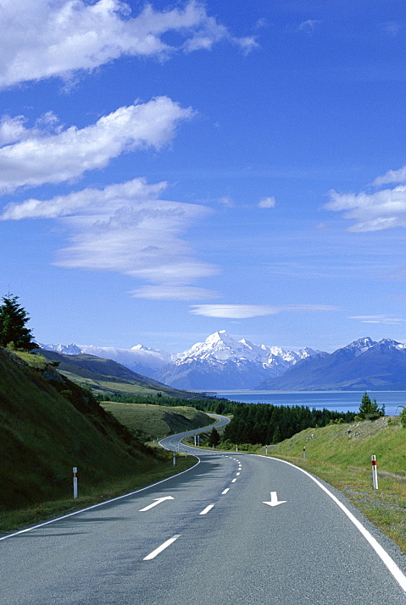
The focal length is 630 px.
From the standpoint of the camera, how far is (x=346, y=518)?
15.8 metres

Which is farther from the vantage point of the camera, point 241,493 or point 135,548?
point 241,493

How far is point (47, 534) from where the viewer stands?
1487cm

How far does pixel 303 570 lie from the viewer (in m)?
9.77

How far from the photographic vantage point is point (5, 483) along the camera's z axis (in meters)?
22.4

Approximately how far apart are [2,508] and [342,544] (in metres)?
12.5

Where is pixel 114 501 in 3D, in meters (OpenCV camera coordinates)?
(-3.09, 6.88, 22.43)

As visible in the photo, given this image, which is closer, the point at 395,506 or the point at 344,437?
the point at 395,506

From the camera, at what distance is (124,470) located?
39.0 metres

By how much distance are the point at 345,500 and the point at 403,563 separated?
1012 centimetres

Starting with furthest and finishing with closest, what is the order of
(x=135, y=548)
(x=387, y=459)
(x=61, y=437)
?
(x=387, y=459)
(x=61, y=437)
(x=135, y=548)

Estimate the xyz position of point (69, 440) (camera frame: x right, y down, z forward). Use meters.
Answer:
(-7.08, 7.32, 34.18)

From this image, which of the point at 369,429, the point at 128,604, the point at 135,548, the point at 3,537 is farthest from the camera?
the point at 369,429

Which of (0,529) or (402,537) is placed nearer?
(402,537)

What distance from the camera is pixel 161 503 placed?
2077 cm

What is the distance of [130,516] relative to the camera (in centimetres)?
1736

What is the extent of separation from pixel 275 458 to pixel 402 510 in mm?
39540

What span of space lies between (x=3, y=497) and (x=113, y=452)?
1958cm

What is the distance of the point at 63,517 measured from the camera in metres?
18.3

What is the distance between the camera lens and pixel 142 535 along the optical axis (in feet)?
45.1

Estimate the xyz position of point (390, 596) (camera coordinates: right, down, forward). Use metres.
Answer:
(2.31, 3.62, 8.09)

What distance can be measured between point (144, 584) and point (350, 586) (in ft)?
9.13

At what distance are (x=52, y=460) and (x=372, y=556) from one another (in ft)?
66.2
